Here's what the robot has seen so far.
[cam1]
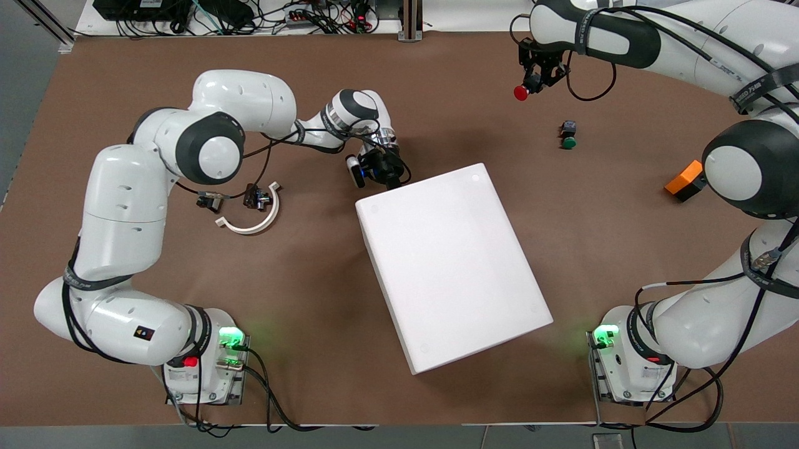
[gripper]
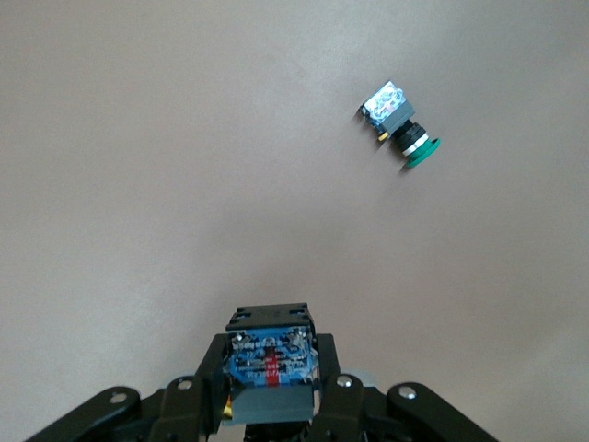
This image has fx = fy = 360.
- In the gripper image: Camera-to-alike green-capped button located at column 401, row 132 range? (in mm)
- Close to 334 millimetres.
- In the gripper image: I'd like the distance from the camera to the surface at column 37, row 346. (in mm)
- 384 millimetres.
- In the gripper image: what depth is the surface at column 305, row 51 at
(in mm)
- About 343 millimetres from the camera.
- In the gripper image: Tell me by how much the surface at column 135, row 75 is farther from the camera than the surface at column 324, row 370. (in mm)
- Roughly 217 millimetres farther from the camera.
